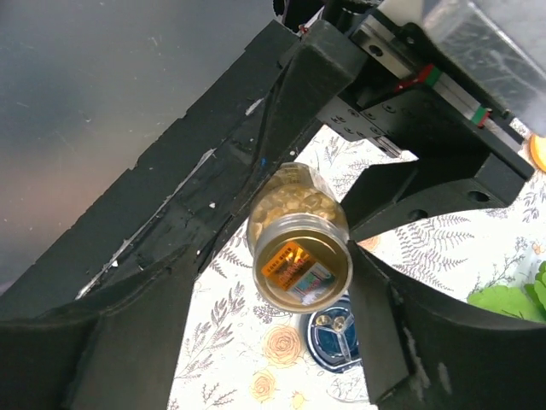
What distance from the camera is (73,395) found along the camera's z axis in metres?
0.062

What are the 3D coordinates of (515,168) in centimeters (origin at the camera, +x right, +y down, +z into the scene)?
(9.2, -1.5, 12.6)

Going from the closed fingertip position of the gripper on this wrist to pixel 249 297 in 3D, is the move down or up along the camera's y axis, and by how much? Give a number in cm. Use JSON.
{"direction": "down", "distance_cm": 7.1}

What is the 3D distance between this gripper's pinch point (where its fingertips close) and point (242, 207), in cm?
4.9

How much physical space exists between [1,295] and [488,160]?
15.50 inches

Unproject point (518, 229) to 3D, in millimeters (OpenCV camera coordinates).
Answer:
(301, 25, 408)

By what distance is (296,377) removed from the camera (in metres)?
0.327

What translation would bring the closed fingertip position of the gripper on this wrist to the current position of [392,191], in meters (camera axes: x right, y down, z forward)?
(0.061, -0.028, 0.018)

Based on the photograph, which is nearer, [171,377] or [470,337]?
[470,337]

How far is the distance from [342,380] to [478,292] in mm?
184

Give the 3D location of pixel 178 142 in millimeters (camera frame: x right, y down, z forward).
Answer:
(-105, -74, 372)

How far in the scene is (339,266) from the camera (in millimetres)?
131

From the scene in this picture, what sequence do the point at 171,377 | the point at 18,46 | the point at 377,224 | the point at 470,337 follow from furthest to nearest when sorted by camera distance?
1. the point at 18,46
2. the point at 377,224
3. the point at 171,377
4. the point at 470,337

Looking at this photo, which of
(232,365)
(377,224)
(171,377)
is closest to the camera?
(171,377)

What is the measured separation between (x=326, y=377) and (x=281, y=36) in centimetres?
40.4

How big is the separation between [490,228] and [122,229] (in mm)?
421

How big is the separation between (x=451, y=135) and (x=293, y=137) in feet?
0.214

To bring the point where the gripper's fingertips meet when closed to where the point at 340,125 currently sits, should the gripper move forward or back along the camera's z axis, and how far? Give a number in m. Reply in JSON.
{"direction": "forward", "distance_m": 0.048}

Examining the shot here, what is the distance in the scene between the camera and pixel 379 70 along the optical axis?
136 mm

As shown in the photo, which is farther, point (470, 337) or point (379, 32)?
point (379, 32)

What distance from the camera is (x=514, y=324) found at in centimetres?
6.2

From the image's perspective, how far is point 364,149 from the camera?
15.90 inches

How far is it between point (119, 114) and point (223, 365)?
28.8cm

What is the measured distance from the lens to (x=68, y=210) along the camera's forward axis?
33.7 cm

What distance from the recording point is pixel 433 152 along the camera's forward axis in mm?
152

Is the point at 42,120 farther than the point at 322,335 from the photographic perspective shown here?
Yes

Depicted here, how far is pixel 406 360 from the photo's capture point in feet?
0.257
